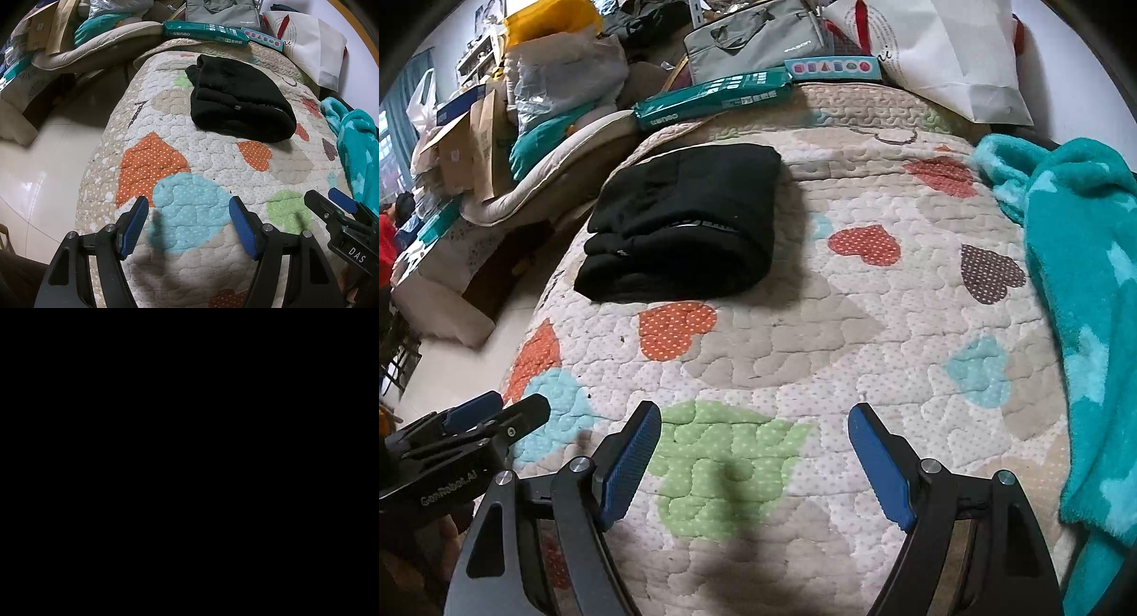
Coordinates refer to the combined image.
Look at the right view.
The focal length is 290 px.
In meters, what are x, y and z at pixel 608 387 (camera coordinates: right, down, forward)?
(-0.099, 0.041, 0.178)

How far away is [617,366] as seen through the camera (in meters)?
0.187

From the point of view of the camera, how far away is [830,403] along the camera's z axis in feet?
0.503

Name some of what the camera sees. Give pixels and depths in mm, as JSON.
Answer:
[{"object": "pants", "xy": [687, 223], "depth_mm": 179}]

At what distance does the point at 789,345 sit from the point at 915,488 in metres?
0.125

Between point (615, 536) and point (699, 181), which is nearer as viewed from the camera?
point (615, 536)

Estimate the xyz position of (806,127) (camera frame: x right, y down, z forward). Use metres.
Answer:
(0.098, -0.370, 0.446)

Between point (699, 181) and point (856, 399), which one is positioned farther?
point (699, 181)

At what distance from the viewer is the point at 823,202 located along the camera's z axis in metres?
0.275

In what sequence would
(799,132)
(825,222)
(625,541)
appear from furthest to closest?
(799,132) > (825,222) > (625,541)

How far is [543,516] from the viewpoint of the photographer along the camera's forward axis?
0.187ft

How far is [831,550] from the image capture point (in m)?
0.102

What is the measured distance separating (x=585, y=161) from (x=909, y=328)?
24.66 inches

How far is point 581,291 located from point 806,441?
21.5 centimetres

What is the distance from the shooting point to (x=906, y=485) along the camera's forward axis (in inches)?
2.56

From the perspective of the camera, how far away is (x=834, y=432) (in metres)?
0.142

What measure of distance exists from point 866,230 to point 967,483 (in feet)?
0.746

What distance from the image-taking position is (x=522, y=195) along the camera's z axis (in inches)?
18.17
